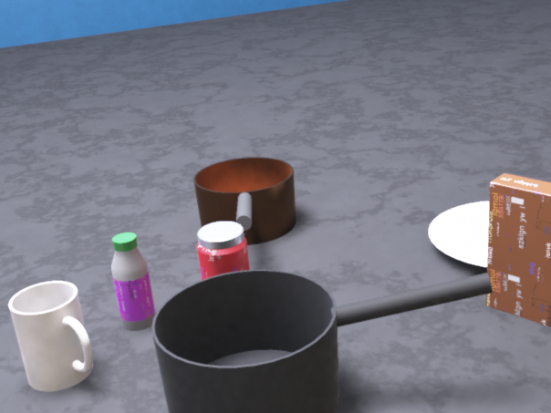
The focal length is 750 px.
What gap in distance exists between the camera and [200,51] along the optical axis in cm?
279.8

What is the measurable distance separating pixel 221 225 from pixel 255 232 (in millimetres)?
229

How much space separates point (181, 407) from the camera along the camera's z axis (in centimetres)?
77.9

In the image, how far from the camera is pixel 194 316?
0.90 meters

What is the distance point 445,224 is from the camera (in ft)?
3.97

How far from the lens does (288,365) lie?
73.7cm

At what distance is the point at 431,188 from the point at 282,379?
2.442 feet

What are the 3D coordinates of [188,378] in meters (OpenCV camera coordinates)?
(-0.086, 0.171, 0.750)

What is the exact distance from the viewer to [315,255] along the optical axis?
118.1 cm

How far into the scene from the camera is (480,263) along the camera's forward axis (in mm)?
1069

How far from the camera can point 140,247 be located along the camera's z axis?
1.26 meters

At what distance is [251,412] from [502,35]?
7.399 feet

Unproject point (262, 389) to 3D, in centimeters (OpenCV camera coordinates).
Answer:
(-1.3, 18.0, 73.8)

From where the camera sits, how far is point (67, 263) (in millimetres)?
1232

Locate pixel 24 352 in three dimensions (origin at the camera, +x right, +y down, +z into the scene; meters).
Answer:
(-0.296, 0.172, 0.903)

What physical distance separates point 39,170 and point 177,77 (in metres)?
0.85
